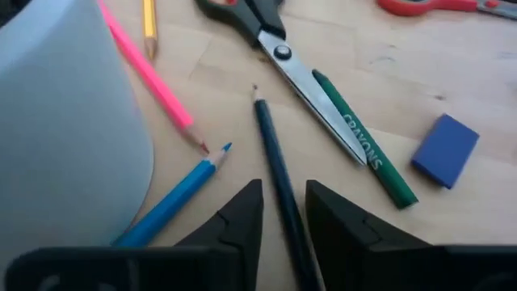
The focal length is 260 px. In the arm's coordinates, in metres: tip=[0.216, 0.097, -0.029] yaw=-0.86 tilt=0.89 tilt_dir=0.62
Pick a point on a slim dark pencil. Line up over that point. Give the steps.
Slim dark pencil: at (275, 158)
Where the gripper would land: (284, 194)
Error right in the picture ≈ -0.003 m
Error up in the picture ≈ 0.017 m
Picture right, in the arm's axes = (cos(yaw), sin(yaw)) = (cos(-0.86), sin(-0.86)) = (0.652, -0.758)
Picture up, in the arm's axes = (-sin(yaw), cos(yaw)) = (0.758, 0.652)
Move = error right × picture right + error up × picture up = -0.003 × (0.652, -0.758) + 0.017 × (0.758, 0.652) = (0.011, 0.013) m
Target = tip + move = (0.216, 0.097) + (0.011, 0.013) = (0.227, 0.110) m
Distance to move = √(0.011² + 0.013²) = 0.017 m
Already lined up (within 0.02 m)? 0.017 < 0.02, so yes
